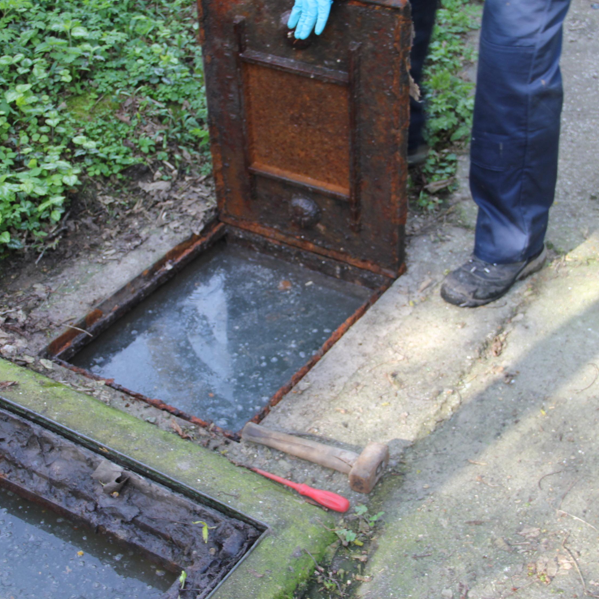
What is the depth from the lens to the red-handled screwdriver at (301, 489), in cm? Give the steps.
Edge pixels: (250, 468), (349, 507)
Real size parallel to the image plane ≈ 29.9 cm
Size in the image = √((349 − 250)² + (507 − 468)²) = 106 px
Focal length ≈ 710 px
Depth = focal length × real size ÷ size in the image = 710 × 29.9 ÷ 106 = 200.3 cm
